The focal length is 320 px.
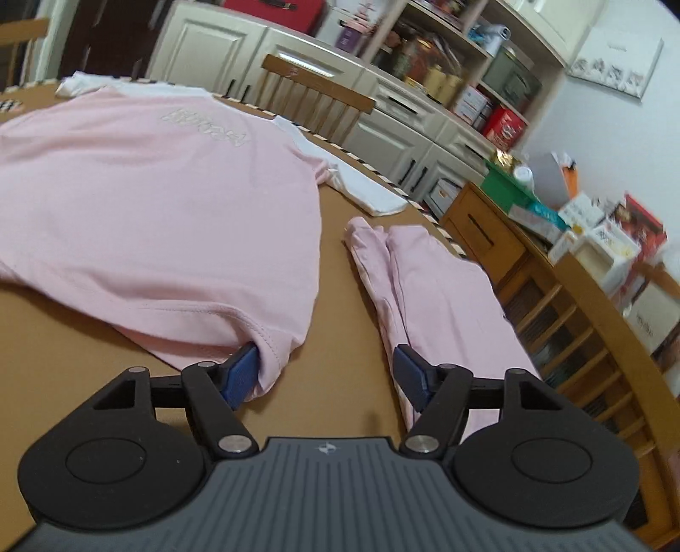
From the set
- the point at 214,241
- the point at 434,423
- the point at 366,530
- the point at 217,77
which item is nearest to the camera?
the point at 366,530

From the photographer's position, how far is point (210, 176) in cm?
26.9

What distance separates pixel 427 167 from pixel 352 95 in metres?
0.486

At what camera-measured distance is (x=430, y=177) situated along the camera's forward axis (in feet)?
4.367

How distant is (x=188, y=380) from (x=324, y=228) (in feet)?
0.768

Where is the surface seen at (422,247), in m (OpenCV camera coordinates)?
(0.088, -0.035, 0.301)

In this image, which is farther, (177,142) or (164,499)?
(177,142)

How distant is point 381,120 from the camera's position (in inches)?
46.06

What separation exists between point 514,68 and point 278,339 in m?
1.649

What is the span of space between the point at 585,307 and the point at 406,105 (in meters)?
1.048

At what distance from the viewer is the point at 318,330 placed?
0.193 metres

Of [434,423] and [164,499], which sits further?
[434,423]

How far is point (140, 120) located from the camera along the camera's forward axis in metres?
0.303

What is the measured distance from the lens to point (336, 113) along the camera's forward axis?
3.526 feet

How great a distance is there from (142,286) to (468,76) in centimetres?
152.1

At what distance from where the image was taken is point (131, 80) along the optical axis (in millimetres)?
432

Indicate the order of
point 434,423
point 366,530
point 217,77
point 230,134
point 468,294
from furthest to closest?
1. point 217,77
2. point 230,134
3. point 468,294
4. point 434,423
5. point 366,530

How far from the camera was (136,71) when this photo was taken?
125.3 cm

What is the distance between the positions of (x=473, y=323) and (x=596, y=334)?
0.405 metres

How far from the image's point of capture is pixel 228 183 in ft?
0.901

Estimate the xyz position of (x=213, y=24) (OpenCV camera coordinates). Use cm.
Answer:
(-46.2, -100.1, 85.5)

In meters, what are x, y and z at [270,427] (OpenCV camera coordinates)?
(-0.028, 0.065, 0.130)

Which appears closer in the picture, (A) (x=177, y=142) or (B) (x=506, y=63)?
(A) (x=177, y=142)
